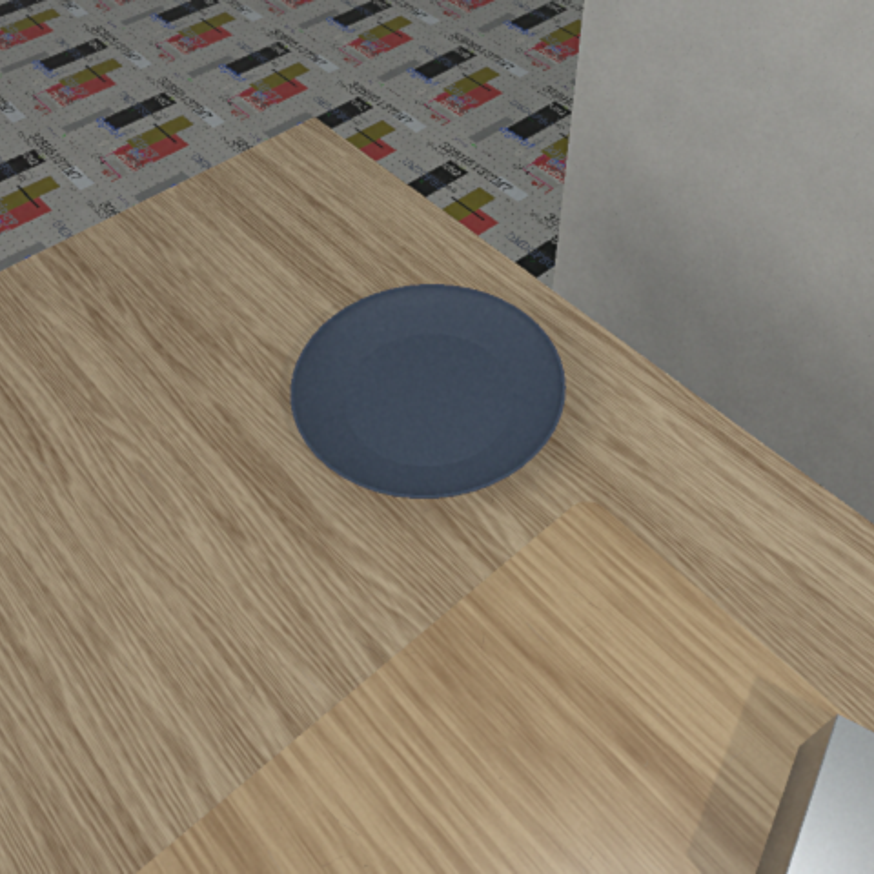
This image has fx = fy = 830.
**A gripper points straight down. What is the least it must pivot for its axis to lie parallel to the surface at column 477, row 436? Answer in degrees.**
90

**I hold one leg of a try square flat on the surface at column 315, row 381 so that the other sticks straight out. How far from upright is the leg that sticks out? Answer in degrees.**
25

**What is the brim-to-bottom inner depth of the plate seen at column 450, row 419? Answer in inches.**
0.6

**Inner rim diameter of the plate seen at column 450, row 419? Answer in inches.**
6.5

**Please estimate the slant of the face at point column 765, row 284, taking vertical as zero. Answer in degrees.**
0

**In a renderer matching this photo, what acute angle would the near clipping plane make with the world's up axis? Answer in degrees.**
54

